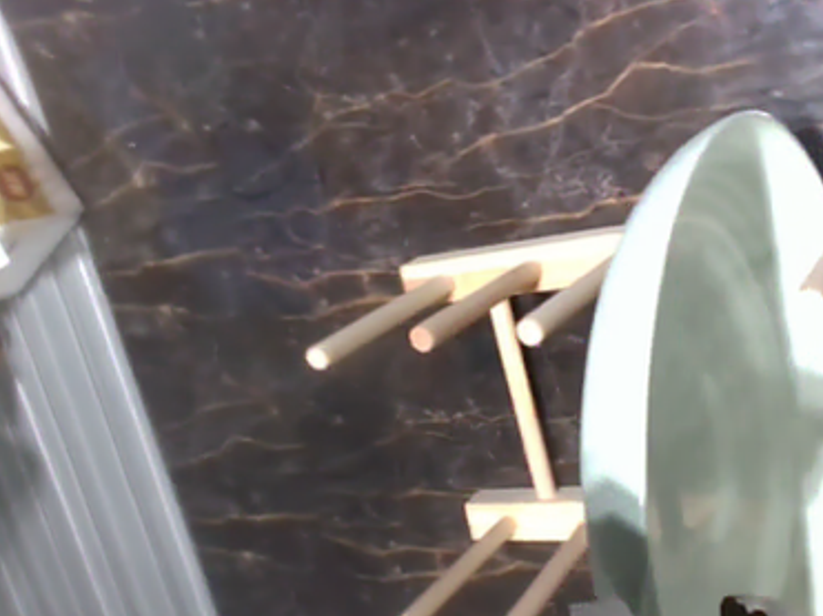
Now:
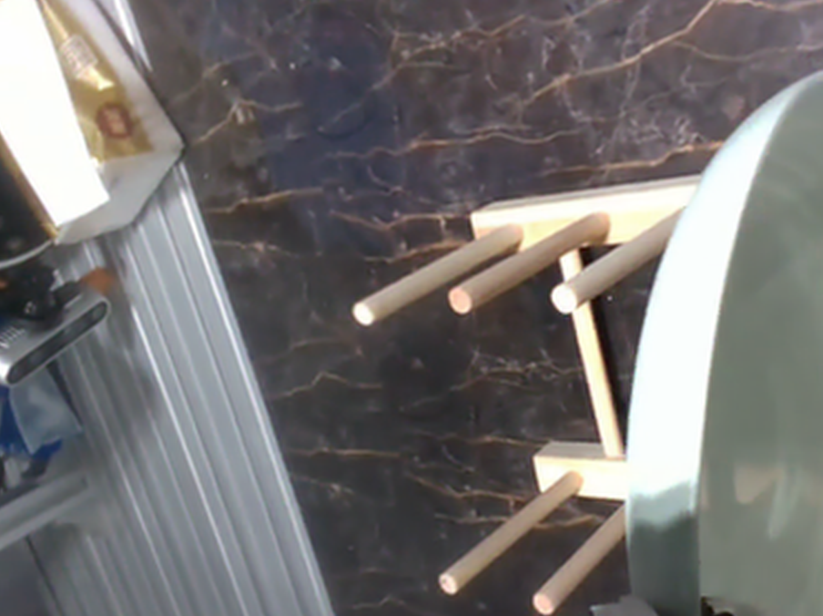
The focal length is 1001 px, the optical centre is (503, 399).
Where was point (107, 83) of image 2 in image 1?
[4, 145]
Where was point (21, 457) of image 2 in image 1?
out of view
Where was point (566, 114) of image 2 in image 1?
[492, 170]
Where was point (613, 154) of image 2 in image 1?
[538, 207]
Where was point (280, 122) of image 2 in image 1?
[192, 184]
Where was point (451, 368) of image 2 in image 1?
[374, 423]
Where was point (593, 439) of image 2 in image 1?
[525, 484]
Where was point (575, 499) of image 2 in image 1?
[508, 545]
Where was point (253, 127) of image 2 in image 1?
[158, 190]
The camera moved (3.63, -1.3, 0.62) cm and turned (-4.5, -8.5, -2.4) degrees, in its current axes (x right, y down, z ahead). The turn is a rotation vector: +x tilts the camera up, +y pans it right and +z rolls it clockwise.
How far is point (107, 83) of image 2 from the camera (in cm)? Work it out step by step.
Same point in image 1: (4, 145)
Lens distortion: small
Without the rotation = (4, 145) rotated by (4.5, 8.5, 2.4) degrees = (181, 60)
Shift in x = 181 − 107 = 74 px
Pixels from centre = 181 − 503 = -322 px
Depth = (focal length × move right − pixels from centre × move ahead) / shift = (1001 × 3.63 − (-322) × 0.62) / 74 = (3633.63 − (-199.64)) / 74 = 3833.27 / 74 = 51.8 cm
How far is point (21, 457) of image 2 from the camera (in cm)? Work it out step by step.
Same point in image 1: out of view, so can't triangulate
Depth by eye ≈ 73.6 cm
